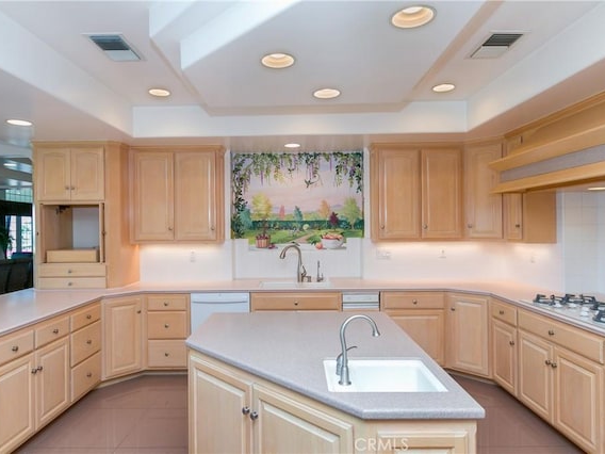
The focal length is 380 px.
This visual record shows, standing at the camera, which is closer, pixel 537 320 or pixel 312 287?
pixel 537 320

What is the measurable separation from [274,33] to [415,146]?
2.43m

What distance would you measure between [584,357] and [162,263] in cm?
378

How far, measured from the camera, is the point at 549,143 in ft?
8.52

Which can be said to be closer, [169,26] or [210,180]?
[169,26]

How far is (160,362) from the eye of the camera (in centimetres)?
366

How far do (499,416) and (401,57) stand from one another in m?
2.71

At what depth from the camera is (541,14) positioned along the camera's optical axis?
214cm

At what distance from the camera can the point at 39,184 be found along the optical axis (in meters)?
3.58

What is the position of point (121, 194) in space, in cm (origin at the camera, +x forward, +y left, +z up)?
(378, 182, 33)

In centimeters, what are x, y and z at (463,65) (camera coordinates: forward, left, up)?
(279, -117, 117)

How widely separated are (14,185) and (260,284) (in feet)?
25.6

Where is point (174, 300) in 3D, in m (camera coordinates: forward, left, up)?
(3.67, 1.25, -0.71)

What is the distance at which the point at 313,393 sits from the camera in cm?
138

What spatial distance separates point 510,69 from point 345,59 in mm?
1478

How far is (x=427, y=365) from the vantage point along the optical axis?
1.68 meters

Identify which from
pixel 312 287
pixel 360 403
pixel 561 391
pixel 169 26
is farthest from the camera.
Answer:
pixel 312 287

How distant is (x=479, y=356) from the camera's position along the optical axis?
11.5ft

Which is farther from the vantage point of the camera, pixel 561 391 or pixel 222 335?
pixel 561 391

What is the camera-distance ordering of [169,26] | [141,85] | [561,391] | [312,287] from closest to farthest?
1. [169,26]
2. [561,391]
3. [141,85]
4. [312,287]

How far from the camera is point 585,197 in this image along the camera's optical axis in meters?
3.27

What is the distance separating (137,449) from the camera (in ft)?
8.20

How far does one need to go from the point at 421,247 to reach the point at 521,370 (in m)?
1.58
